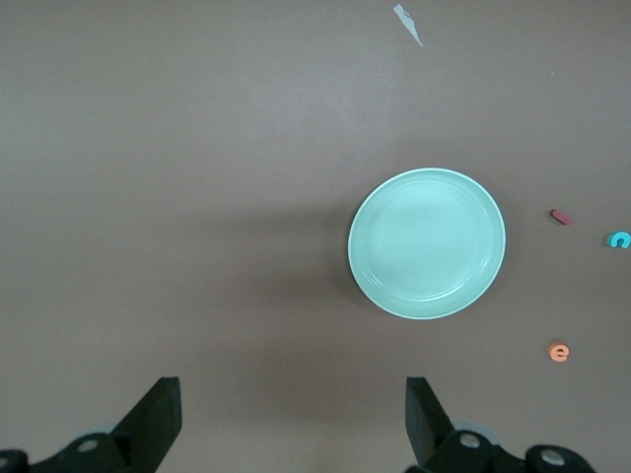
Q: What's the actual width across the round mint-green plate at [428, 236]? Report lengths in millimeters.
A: Approx. 196 mm.
